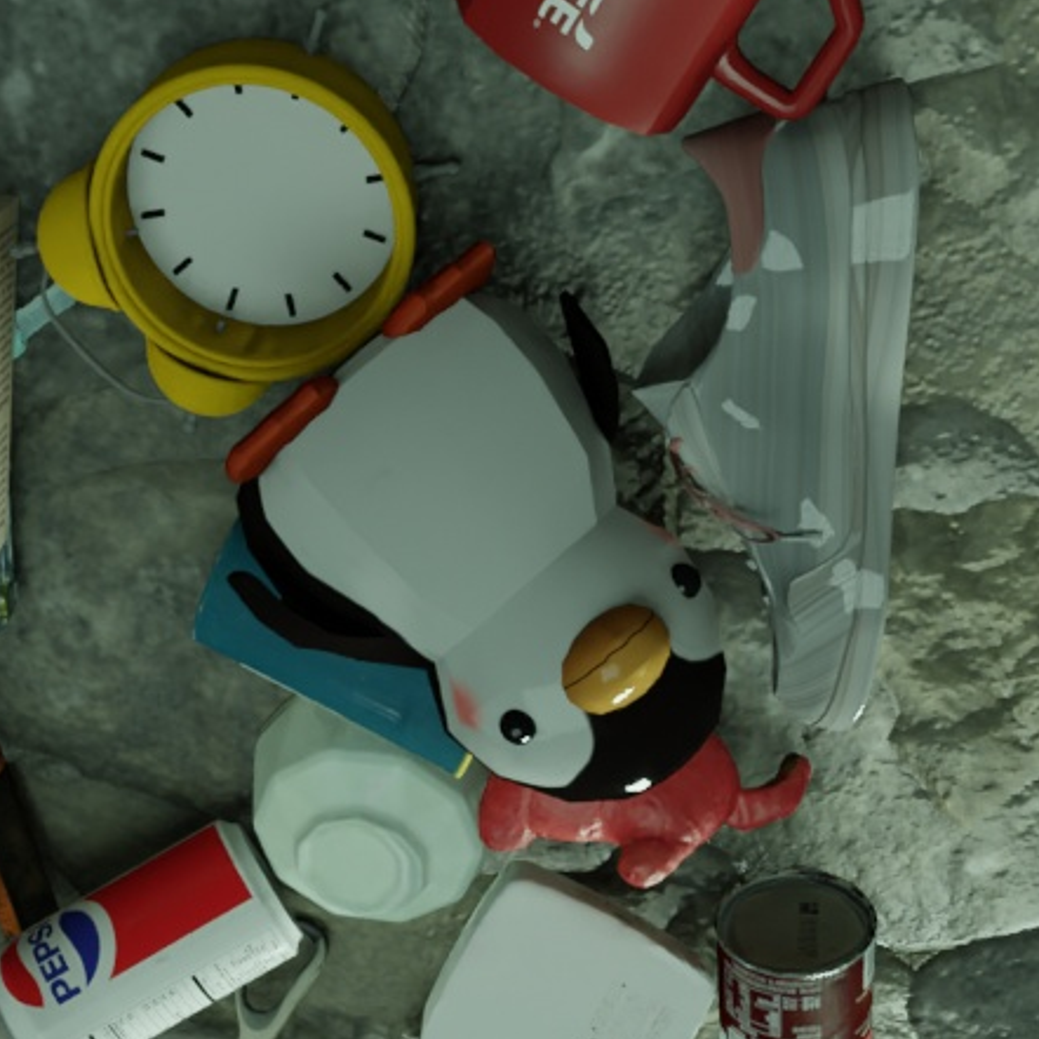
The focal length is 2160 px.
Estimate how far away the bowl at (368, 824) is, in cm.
92.9
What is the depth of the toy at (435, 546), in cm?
77.6
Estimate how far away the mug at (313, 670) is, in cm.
85.8
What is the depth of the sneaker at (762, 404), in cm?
75.5
